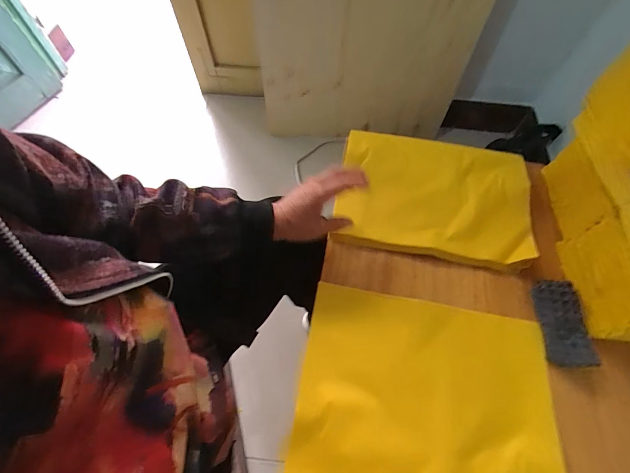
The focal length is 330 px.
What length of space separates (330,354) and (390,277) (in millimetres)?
142

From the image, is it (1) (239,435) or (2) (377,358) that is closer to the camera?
(2) (377,358)

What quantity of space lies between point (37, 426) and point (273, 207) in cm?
30.1

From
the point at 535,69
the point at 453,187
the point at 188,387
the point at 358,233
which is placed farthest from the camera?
the point at 535,69

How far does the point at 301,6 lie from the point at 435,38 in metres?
0.37

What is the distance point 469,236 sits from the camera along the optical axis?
1.586 ft

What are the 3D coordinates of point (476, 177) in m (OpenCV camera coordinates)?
(0.267, -0.098, 0.540)

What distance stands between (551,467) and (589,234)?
0.973 ft

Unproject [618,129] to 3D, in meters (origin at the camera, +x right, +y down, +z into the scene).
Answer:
(0.358, -0.126, 0.385)

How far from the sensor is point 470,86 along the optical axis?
1045 millimetres

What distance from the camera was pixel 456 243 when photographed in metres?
0.48

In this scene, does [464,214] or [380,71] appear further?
[380,71]

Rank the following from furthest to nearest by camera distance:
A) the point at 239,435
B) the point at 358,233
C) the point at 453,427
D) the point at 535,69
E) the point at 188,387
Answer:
the point at 535,69
the point at 239,435
the point at 358,233
the point at 453,427
the point at 188,387

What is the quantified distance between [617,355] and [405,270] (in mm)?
275

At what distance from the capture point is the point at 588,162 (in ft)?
1.49

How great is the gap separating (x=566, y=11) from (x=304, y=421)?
1.23 meters

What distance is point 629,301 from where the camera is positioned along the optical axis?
1.243 ft

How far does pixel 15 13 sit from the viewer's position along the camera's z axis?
3.414 ft

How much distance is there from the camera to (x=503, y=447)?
35.7 cm

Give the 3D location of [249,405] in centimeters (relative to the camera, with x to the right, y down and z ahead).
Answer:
(-16.2, 41.8, 81.0)

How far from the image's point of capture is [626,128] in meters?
0.38

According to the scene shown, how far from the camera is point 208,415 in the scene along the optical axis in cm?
33.9

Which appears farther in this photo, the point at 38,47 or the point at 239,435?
the point at 38,47
